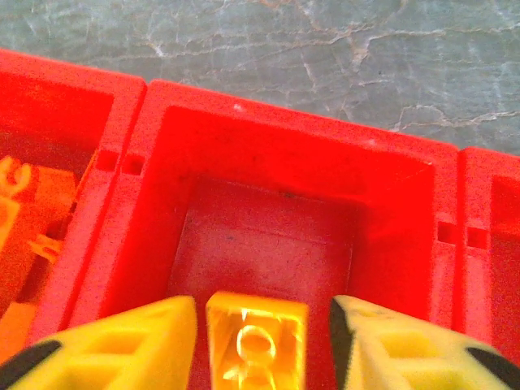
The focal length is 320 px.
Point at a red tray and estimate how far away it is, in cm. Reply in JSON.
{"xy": [240, 195], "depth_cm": 18.7}
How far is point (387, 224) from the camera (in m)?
0.146
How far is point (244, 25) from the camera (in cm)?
22.3
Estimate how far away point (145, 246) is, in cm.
12.3
